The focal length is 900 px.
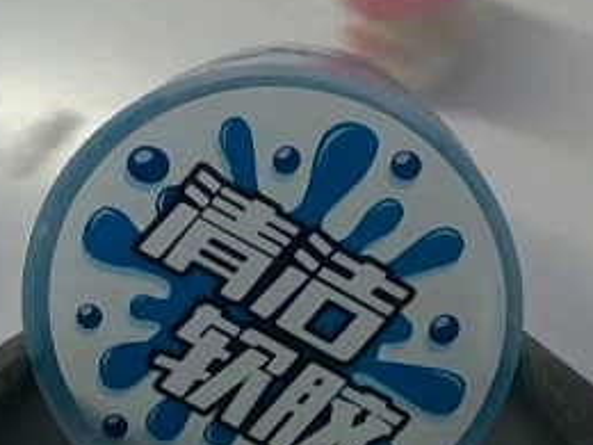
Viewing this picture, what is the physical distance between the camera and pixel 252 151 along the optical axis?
0.359 feet

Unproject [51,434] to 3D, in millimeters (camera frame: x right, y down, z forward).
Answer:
(-34, 29, 123)

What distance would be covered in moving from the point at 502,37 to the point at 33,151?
0.623 feet

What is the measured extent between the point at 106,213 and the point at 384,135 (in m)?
0.036

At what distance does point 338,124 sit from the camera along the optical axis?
108mm

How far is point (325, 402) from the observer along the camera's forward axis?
0.378 feet

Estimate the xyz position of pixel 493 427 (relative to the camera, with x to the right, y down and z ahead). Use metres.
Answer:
(0.027, 0.028, 0.121)

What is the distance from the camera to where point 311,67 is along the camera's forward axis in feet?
0.356

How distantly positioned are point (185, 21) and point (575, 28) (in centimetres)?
15.0

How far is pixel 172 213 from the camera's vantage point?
111 millimetres

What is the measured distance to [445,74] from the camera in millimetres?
337

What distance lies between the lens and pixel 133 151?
11.0cm

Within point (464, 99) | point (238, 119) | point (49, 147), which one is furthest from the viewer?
point (49, 147)

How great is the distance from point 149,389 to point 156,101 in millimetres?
37

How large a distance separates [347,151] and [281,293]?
20mm

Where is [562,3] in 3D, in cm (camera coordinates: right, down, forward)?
(10.0, -8.2, 33.3)

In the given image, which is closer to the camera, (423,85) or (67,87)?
(423,85)

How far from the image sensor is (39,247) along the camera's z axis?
0.372ft

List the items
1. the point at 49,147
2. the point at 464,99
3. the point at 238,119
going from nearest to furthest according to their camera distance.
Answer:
the point at 238,119
the point at 464,99
the point at 49,147

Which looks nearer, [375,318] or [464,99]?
[375,318]

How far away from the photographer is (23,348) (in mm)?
119

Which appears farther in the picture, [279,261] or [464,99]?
[464,99]
